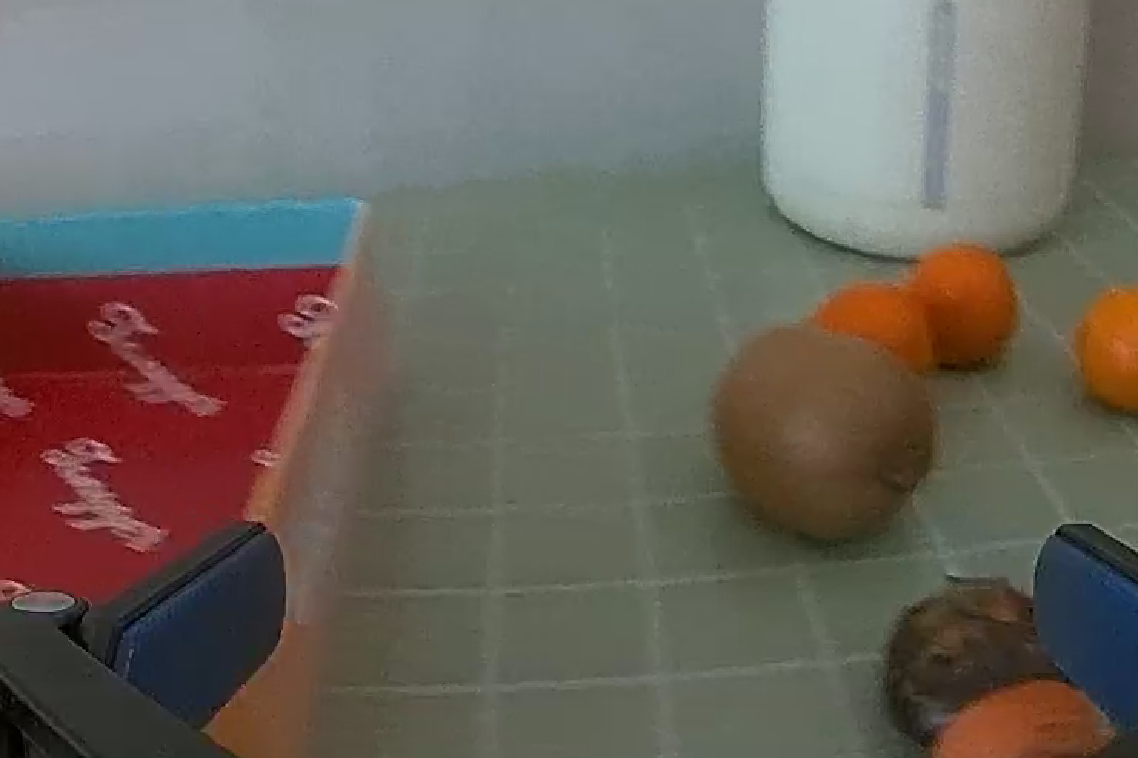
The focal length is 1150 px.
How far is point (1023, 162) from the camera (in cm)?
42.6
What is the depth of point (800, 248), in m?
0.459
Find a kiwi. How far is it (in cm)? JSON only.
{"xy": [821, 426], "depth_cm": 27.0}
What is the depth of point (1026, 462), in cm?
31.5
